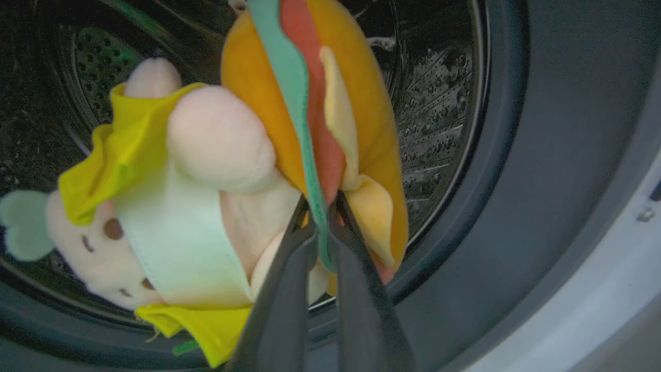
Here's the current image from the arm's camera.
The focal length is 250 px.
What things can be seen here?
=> Two plush toys, a washing machine drum and gripper fingers.
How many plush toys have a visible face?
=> One plush toy has a visible face.
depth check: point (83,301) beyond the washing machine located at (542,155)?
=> Yes
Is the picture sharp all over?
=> No, it looks soft and hazy, and the gripper's fingers are blurry.
